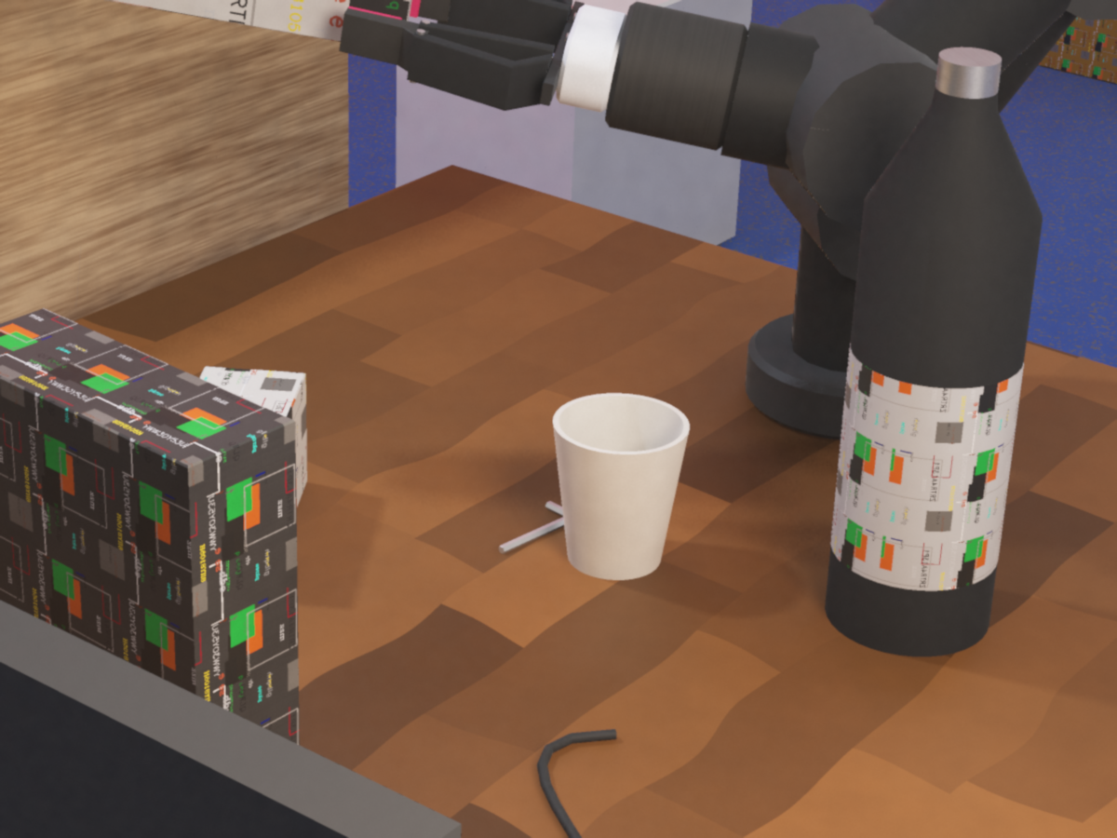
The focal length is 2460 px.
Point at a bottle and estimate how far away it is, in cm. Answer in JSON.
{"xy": [934, 375], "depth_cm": 121.3}
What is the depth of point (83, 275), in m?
1.787
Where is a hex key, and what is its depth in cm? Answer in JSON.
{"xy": [536, 532], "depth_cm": 138.1}
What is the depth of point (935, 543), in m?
1.254
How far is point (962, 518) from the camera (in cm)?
125.1
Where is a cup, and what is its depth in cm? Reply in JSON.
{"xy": [618, 485], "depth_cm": 130.9}
